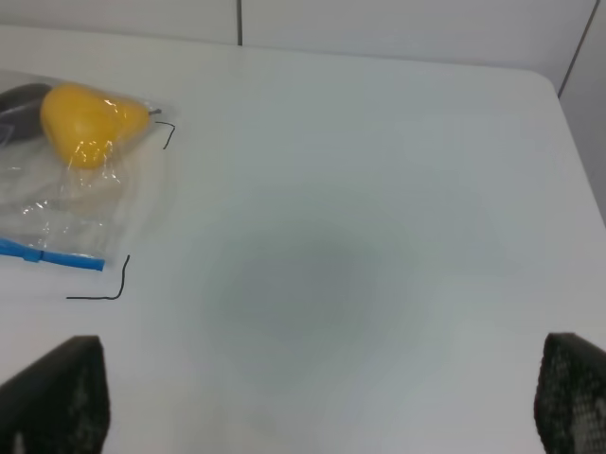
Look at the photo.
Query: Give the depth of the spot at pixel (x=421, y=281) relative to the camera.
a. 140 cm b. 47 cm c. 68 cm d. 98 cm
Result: b
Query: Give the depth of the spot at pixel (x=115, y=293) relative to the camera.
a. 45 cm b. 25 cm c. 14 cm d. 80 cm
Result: a
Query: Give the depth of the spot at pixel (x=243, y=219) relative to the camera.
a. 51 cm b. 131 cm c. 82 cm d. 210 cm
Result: a
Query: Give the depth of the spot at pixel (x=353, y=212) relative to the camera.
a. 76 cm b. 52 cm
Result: b
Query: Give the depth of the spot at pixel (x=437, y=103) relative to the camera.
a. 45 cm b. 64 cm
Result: b
